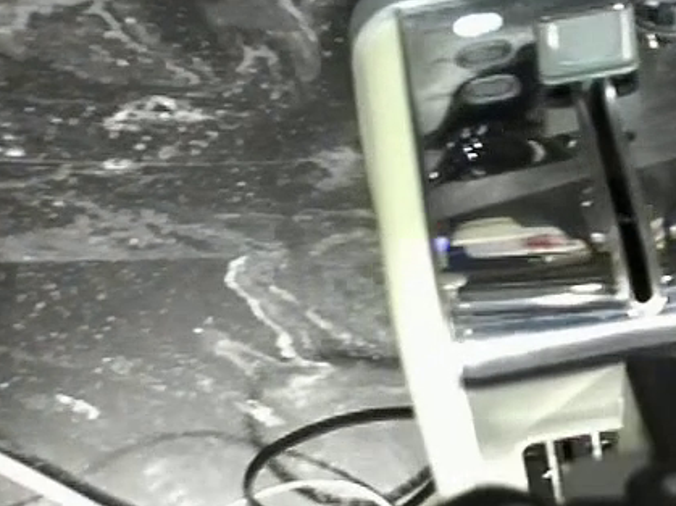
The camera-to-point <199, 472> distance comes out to 651mm.
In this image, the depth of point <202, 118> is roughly 479mm.
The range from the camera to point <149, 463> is 645mm.
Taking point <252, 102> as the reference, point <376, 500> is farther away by 205mm.
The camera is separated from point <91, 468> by 645mm.
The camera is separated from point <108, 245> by 528mm.
